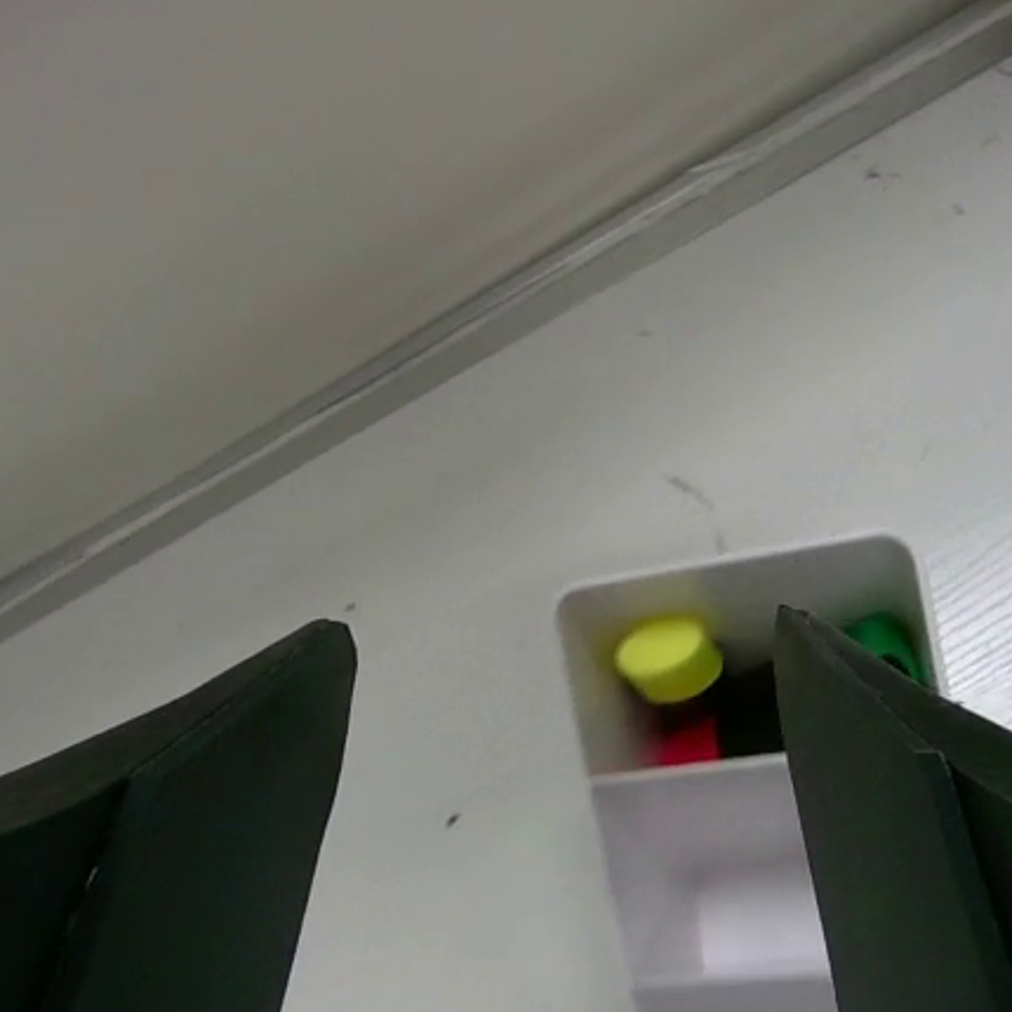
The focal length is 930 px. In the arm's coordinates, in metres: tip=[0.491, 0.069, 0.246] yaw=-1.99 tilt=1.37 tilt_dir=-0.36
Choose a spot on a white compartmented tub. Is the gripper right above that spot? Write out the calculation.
White compartmented tub: pixel (702, 843)
Where the gripper would land: (717, 779)
Offset right in the picture ≈ -0.019 m
Offset up in the picture ≈ -0.005 m
Picture right, in the arm's axes = (cos(yaw), sin(yaw)) = (cos(-1.99), sin(-1.99)) = (-0.407, -0.913)
Picture up, in the arm's axes = (-sin(yaw), cos(yaw)) = (0.913, -0.407)
Move = offset right × picture right + offset up × picture up = -0.019 × (-0.407, -0.913) + (-0.005) × (0.913, -0.407) = (0.003, 0.019) m
Target = tip + move = (0.491, 0.069) + (0.003, 0.019) = (0.494, 0.088) m
Distance to move = √(0.003² + 0.019²) = 0.019 m
Lined up (within 0.02 m)? 0.019 < 0.02, so yes
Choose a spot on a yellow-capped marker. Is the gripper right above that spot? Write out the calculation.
Yellow-capped marker: pixel (667, 660)
Where the gripper would land: (717, 779)
Offset right in the picture ≈ -0.010 m
Offset up in the picture ≈ 0.033 m
Picture right, in the arm's axes = (cos(yaw), sin(yaw)) = (cos(-1.99), sin(-1.99)) = (-0.407, -0.913)
Picture up, in the arm's axes = (-sin(yaw), cos(yaw)) = (0.913, -0.407)
Move = offset right × picture right + offset up × picture up = -0.010 × (-0.407, -0.913) + 0.033 × (0.913, -0.407) = (0.034, -0.004) m
Target = tip + move = (0.491, 0.069) + (0.034, -0.004) = (0.525, 0.065) m
Distance to move = √(0.034² + (-0.004)²) = 0.034 m
Lined up (within 0.02 m)? 0.034 ≥ 0.02, so no
